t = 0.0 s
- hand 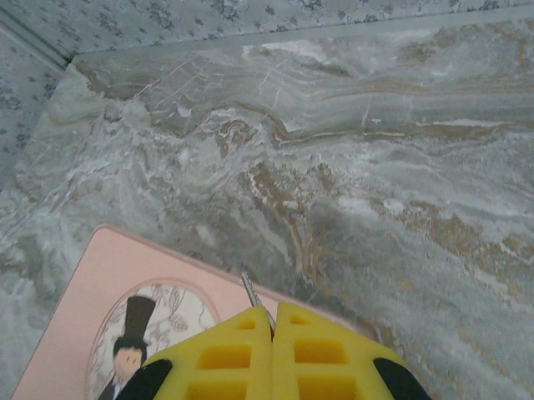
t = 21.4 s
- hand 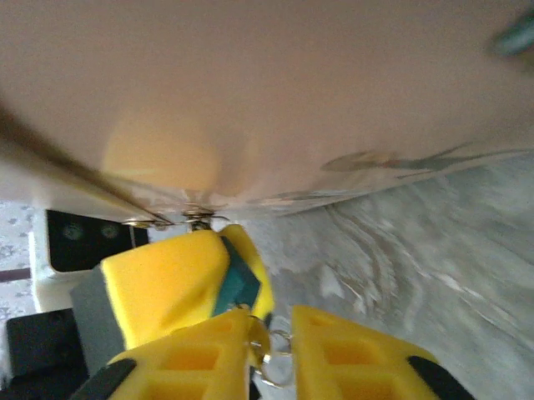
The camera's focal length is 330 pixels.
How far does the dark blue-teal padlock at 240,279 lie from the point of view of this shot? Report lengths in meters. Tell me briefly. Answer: Somewhere near 0.098 meters.
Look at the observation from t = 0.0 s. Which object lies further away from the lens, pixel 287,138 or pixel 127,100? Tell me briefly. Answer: Pixel 127,100 lies farther out.
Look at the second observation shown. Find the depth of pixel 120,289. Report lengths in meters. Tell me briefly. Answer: That's 0.098 meters.
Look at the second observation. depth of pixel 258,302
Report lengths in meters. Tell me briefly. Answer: 0.119 meters.
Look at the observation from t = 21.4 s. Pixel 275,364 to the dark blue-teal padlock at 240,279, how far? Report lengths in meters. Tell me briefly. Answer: Just about 0.187 meters.
